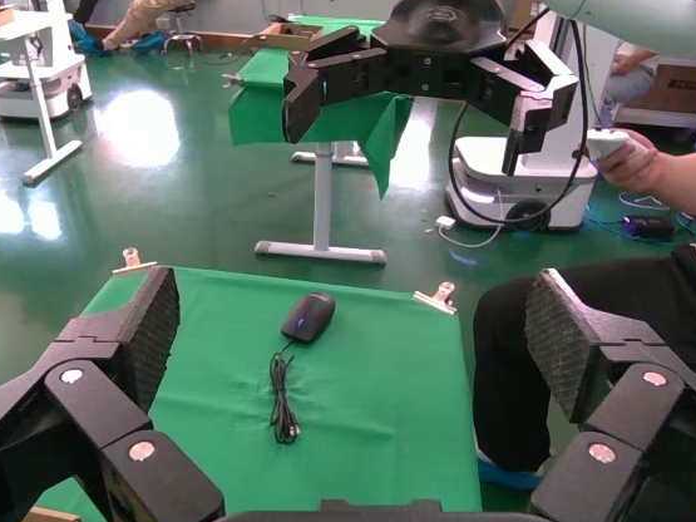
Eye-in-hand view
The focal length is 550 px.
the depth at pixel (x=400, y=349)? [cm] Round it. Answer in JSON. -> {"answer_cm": 89}
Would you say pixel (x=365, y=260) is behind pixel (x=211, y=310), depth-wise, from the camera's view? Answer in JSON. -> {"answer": true}
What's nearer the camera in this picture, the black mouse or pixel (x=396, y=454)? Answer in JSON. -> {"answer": "pixel (x=396, y=454)"}
